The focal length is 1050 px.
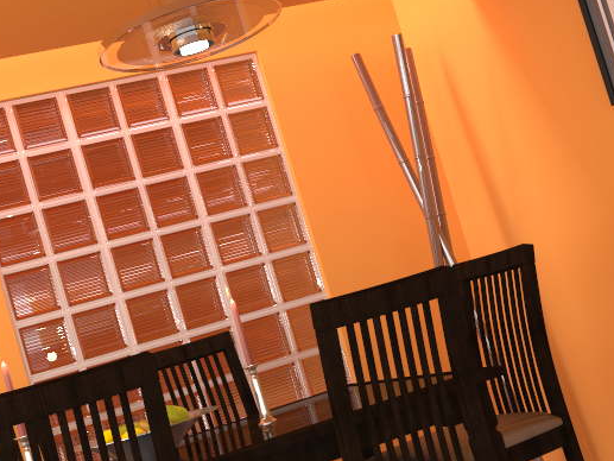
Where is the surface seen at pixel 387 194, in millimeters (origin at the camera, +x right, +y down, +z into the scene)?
(284, -128, 3831)

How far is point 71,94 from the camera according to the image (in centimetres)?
344

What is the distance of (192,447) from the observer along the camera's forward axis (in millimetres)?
2260

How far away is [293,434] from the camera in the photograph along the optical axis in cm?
198

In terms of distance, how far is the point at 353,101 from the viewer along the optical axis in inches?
152

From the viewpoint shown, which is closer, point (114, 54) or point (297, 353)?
point (114, 54)

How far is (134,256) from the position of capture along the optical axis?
3.42 meters

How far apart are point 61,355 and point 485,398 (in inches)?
61.5

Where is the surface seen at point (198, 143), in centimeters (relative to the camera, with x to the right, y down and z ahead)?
(-37, -30, 359)

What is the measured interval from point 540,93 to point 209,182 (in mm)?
1098

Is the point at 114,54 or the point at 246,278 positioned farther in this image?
the point at 246,278

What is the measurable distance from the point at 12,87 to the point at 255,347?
1173 mm

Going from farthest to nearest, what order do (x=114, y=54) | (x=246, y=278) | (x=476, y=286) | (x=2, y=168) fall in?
(x=246, y=278) > (x=2, y=168) > (x=476, y=286) > (x=114, y=54)

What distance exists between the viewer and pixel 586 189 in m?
3.32

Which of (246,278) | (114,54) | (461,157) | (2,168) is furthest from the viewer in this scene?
(461,157)

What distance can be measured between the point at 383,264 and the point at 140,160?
0.93 m

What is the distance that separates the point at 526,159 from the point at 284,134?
2.67ft

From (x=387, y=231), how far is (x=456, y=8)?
2.59 feet

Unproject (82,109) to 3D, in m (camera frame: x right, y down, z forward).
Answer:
(-0.74, -0.40, 3.45)

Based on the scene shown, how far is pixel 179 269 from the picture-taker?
11.4ft

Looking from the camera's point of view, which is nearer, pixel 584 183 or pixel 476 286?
pixel 476 286

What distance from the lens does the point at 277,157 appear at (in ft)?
12.1

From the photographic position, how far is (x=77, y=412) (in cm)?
161
